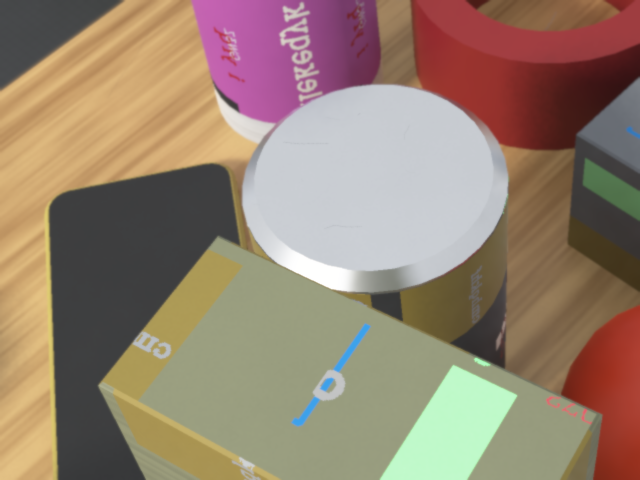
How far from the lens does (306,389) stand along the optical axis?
22.2cm

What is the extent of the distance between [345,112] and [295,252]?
5.0 centimetres

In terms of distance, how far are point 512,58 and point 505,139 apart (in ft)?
0.145

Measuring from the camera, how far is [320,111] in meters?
0.357

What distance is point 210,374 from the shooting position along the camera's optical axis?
0.743ft

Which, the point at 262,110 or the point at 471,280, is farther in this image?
the point at 262,110

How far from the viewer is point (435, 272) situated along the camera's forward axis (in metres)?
0.324

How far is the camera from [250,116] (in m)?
0.487

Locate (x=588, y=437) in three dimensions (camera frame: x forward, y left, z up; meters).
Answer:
(0.211, -0.046, -0.034)

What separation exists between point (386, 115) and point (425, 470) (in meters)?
0.161

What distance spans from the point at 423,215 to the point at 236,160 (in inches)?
6.99

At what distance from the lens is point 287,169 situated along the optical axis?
34.6 centimetres

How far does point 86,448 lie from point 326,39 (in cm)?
16.8

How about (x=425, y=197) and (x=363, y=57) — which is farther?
(x=363, y=57)

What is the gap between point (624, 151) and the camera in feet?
1.304

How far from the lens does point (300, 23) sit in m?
0.443

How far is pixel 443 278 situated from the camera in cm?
32.5

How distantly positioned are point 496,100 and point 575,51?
0.037 m

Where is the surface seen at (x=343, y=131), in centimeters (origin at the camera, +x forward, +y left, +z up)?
(35.2, -0.7, 3.1)

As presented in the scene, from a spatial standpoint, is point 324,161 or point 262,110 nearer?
point 324,161

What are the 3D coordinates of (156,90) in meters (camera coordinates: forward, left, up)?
(0.524, 0.069, 0.063)
